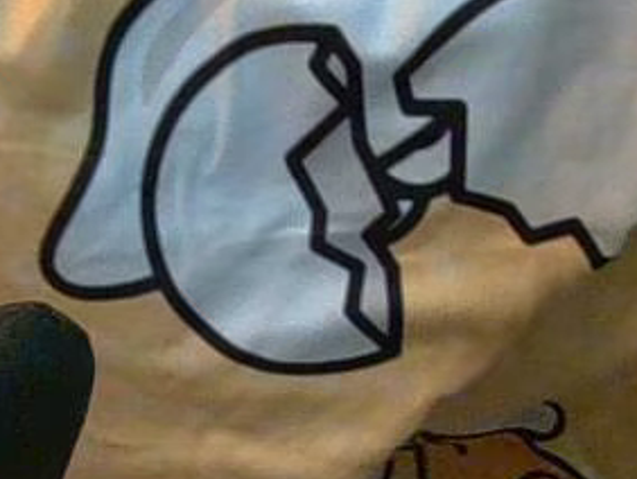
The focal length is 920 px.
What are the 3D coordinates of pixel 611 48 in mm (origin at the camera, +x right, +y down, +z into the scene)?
(99, -64, 320)

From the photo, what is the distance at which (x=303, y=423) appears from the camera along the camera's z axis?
0.35 metres

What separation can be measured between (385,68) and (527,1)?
52 mm

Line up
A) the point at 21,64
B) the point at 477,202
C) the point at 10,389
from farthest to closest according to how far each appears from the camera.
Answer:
the point at 477,202 > the point at 21,64 > the point at 10,389

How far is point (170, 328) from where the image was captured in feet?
1.10

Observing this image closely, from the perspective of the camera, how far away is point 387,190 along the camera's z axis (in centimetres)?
33.2

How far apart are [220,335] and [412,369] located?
0.07 m

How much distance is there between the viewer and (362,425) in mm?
355

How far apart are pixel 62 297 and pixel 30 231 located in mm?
27

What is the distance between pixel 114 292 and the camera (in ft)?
1.07

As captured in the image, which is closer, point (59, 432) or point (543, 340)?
point (59, 432)

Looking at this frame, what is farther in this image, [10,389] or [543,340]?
[543,340]

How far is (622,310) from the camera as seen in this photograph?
0.37 metres

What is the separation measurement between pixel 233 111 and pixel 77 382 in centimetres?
22.4

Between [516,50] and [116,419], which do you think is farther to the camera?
[116,419]

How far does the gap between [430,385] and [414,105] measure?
0.11 meters

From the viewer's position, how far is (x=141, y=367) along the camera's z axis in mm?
341

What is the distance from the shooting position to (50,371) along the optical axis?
91 mm

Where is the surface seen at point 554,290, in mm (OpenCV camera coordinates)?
(87, 19, 346)

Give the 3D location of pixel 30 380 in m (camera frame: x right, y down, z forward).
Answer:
(-0.027, 0.013, 0.086)

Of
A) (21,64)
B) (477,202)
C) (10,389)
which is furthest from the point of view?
(477,202)

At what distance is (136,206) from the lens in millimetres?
318

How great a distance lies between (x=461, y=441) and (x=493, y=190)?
0.924 ft
